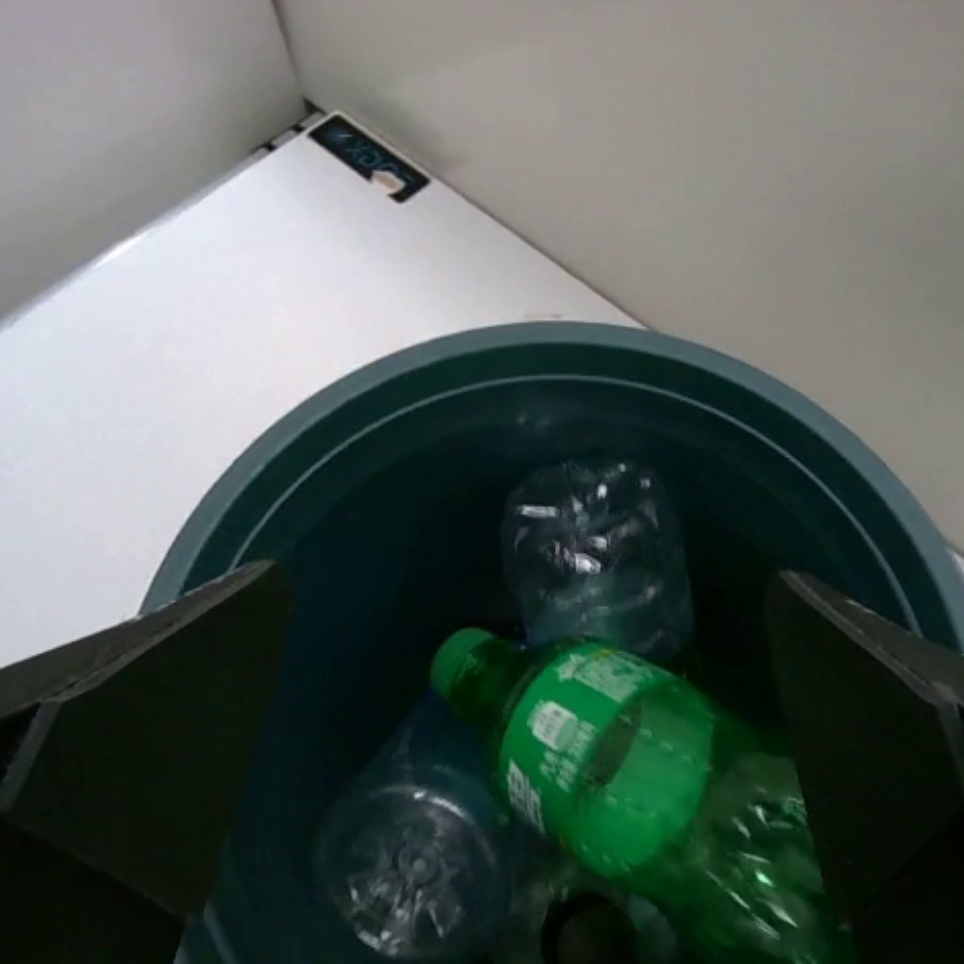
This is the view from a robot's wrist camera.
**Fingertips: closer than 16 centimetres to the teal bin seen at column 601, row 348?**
Yes.

